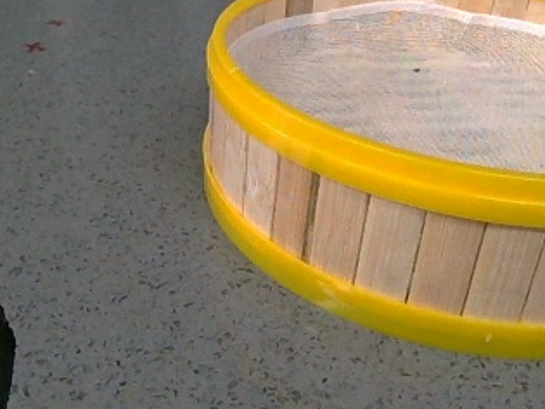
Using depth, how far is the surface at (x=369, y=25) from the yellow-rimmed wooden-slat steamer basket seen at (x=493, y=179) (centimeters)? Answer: about 19.7cm
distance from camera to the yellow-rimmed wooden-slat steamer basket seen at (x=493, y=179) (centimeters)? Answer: about 19.8cm
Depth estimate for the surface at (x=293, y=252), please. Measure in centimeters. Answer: about 24.0cm
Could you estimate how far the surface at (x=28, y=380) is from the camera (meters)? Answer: about 0.203m
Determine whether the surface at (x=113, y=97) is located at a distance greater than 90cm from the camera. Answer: no
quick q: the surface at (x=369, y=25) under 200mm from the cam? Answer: no
